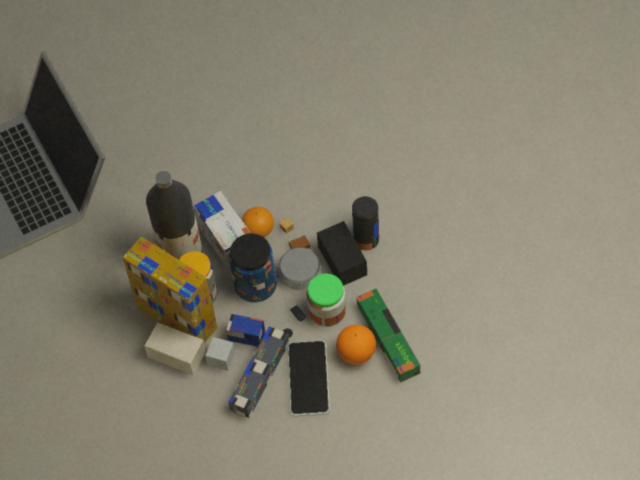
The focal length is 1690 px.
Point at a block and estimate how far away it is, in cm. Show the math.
Position in the image: (220, 353)
Edge pixels: (215, 366), (224, 340)
Size in the image = sqrt((224 - 215)^2 + (366 - 340)^2) = 28 px
Real size: about 5.5 cm
Distance = focal length * real size / size in the image = 1690 * 5.5 / 28 = 332.0 cm
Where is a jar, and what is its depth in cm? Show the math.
Position in the image: (326, 300)
Edge pixels: (326, 274), (326, 326)
Size in the image = 326 - 274 = 52 px
Real size: about 10.8 cm
Distance = focal length * real size / size in the image = 1690 * 10.8 / 52 = 351.0 cm
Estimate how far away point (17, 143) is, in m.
3.632
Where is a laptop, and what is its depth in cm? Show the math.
Position in the image: (45, 164)
Edge pixels: (52, 234), (53, 66)
Size in the image = sqrt((53 - 52)^2 + (234 - 66)^2) = 168 px
Real size: about 35.0 cm
Distance = focal length * real size / size in the image = 1690 * 35.0 / 168 = 352.1 cm
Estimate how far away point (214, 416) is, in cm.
329.7
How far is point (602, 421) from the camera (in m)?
3.253
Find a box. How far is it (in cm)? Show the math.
Position in the image: (259, 372)
Edge pixels: (237, 412), (280, 331)
Size in the image = sqrt((280 - 237)^2 + (412 - 331)^2) = 92 px
Real size: about 18.5 cm
Distance = focal length * real size / size in the image = 1690 * 18.5 / 92 = 339.8 cm
